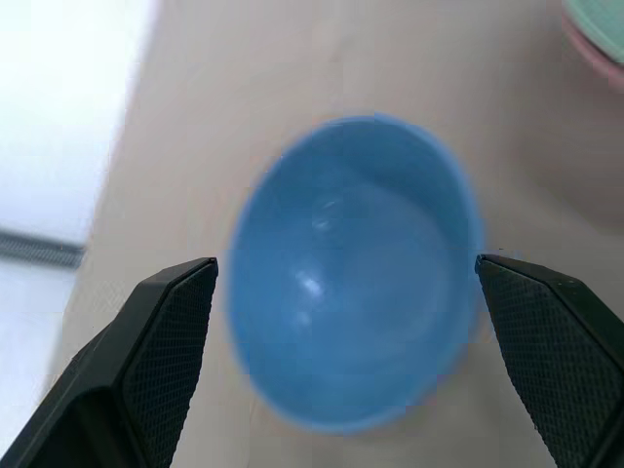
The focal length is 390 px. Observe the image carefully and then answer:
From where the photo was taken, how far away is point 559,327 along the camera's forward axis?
69mm

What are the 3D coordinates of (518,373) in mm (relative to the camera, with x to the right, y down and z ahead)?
(45, 30, 83)

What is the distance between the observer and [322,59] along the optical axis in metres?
0.320

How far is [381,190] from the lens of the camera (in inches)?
8.65

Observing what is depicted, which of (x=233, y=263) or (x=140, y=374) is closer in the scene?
(x=140, y=374)

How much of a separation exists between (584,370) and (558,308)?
1.1 cm

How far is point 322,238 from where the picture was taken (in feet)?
0.774

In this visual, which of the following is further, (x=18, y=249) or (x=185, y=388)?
(x=18, y=249)

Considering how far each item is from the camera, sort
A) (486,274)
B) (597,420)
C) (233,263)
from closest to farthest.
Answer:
1. (597,420)
2. (486,274)
3. (233,263)

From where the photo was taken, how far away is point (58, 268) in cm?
69.5

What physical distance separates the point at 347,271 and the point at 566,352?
6.21 inches

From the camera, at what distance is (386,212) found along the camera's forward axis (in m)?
0.217

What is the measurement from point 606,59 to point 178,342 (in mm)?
198

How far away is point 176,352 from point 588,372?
0.073m

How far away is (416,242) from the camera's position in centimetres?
20.0

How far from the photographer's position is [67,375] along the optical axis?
0.192 feet

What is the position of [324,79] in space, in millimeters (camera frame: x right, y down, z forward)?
(10, -128, 312)

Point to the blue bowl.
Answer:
(353, 268)
